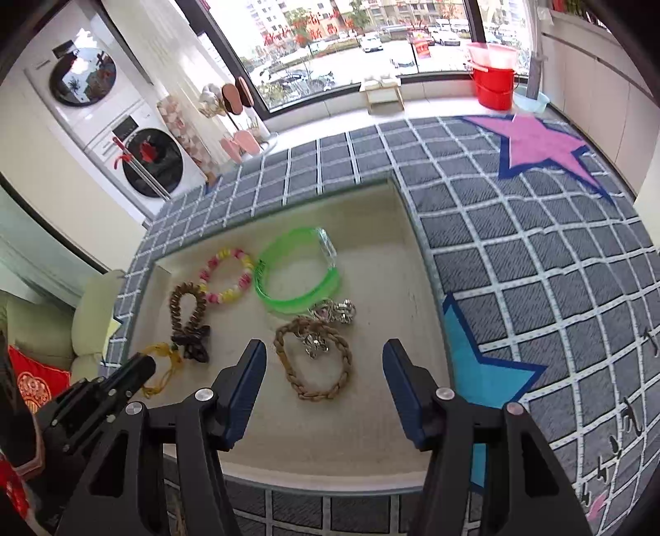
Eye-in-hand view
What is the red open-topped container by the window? A bucket
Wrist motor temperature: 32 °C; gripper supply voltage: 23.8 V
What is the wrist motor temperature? The wrist motor temperature is 32 °C.
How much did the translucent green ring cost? The photo can't show what it cost.
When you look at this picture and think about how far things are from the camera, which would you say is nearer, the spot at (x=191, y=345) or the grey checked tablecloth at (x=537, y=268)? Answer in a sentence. The nearer one is the grey checked tablecloth.
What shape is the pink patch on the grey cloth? A star
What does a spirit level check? Whether a surface is level
